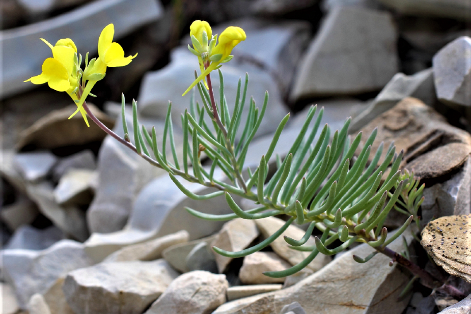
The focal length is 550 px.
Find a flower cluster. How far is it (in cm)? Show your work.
Location: (72, 72)
Edges: (25, 81), (120, 46)
Span in pixels = √((120 - 25)² + (81 - 46)²) = 101 px
True span ≈ 2.7 cm
Distance from the camera = focal length · true span / span in pixels = 550 · 2.7 / 101 = 14.7 cm
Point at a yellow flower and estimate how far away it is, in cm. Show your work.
Location: (220, 50)
Edges: (183, 95), (239, 28)
Span in pixels = √((239 - 183)² + (95 - 28)²) = 87 px
True span ≈ 2.3 cm
Distance from the camera = focal length · true span / span in pixels = 550 · 2.3 / 87 = 14.5 cm
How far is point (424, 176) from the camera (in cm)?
20.0
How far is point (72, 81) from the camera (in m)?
0.146
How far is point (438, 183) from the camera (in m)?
0.202
